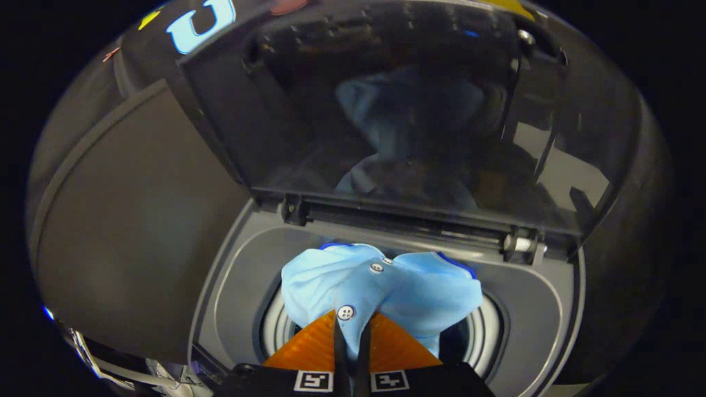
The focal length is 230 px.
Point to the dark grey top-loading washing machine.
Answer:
(529, 311)

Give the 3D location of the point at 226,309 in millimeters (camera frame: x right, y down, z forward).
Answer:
(-138, 132, 187)

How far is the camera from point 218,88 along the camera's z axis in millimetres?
168

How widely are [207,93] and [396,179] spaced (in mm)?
221

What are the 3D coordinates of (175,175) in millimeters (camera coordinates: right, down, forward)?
(-219, -42, 216)

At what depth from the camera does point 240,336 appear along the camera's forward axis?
0.593 ft

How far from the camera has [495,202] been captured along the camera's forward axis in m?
0.173

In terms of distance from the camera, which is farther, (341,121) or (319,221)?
(319,221)

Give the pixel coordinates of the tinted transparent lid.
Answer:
(392, 103)

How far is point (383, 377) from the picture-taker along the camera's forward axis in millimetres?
57

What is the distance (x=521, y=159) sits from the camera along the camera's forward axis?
136 millimetres

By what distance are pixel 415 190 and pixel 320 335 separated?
15.5cm

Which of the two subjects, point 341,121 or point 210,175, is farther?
point 210,175

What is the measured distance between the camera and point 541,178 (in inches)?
5.43

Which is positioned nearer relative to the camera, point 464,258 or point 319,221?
point 464,258

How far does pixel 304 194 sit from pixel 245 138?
10.1cm

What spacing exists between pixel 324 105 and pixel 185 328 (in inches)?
14.79

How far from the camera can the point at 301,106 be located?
17.0 centimetres

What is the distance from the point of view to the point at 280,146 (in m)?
0.212
